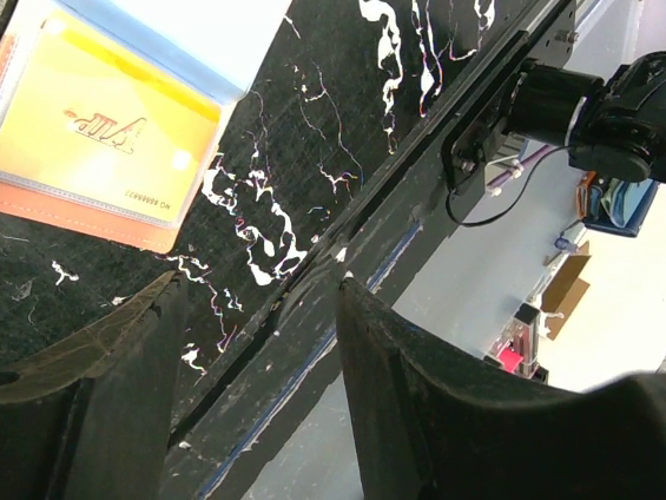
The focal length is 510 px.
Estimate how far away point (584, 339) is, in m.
2.226
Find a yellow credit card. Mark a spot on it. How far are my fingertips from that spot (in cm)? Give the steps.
Where the fingertips would meet: at (258, 283), depth ≈ 14.9 cm
Yellow credit card: at (107, 131), depth ≈ 19.4 cm
Ahead = object depth - fingertip depth = 19.4 - 14.9 = 4.5 cm
Right of the fingertips ≈ -5.8 cm
Down from the fingertips ≈ -5.2 cm
Straight-line distance = sqrt(ahead^2 + right^2 + down^2) = sqrt(4.5^2 + (-5.8)^2 + (-5.2)^2) = 9.0 cm
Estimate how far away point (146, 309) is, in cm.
11.2
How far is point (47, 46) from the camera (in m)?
0.169
